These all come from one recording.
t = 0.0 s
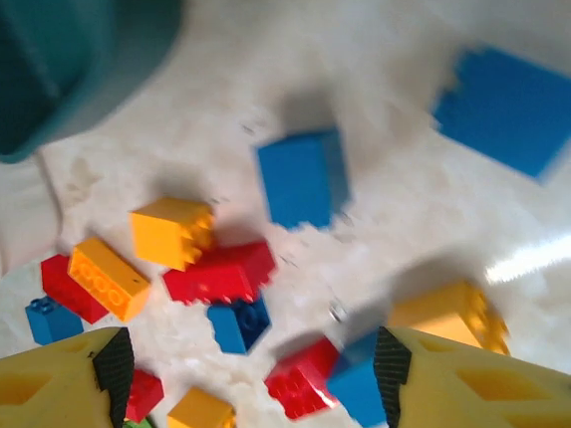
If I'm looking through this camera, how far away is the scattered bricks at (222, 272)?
Roughly 215 millimetres

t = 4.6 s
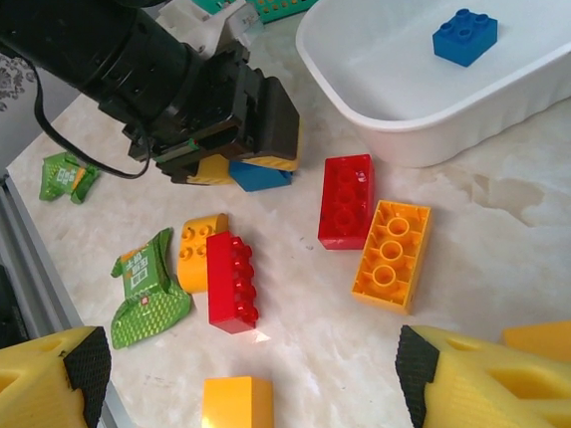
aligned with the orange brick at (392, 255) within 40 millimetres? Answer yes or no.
No

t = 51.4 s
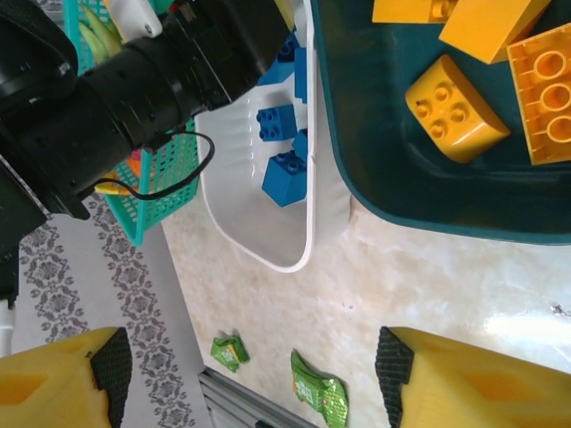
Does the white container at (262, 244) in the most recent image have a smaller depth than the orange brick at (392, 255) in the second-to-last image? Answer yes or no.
No

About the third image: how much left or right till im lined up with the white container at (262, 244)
Right 11 millimetres

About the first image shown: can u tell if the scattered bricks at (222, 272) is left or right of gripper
Left

